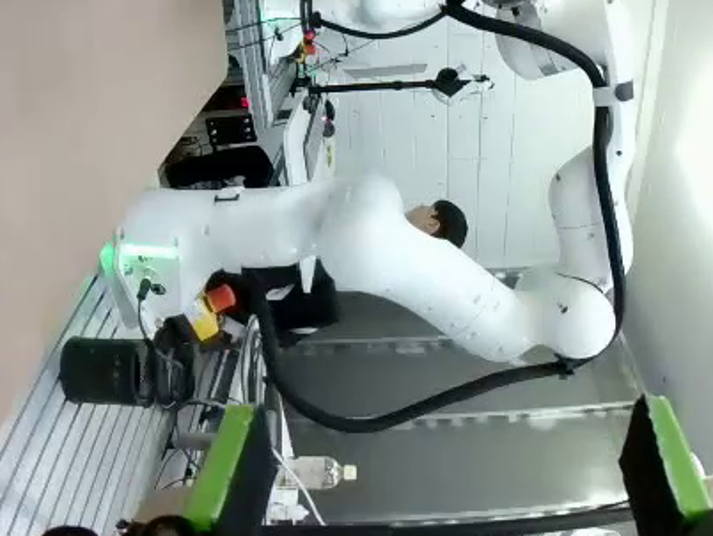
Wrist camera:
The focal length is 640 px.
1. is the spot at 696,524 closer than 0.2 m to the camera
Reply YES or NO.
YES
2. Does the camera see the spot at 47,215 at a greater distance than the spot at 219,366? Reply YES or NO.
NO
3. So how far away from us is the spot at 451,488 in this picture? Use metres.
About 3.21 m
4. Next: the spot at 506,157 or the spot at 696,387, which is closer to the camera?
The spot at 696,387
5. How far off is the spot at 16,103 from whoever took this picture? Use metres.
About 0.40 m
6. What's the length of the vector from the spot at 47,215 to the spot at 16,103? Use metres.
About 0.09 m
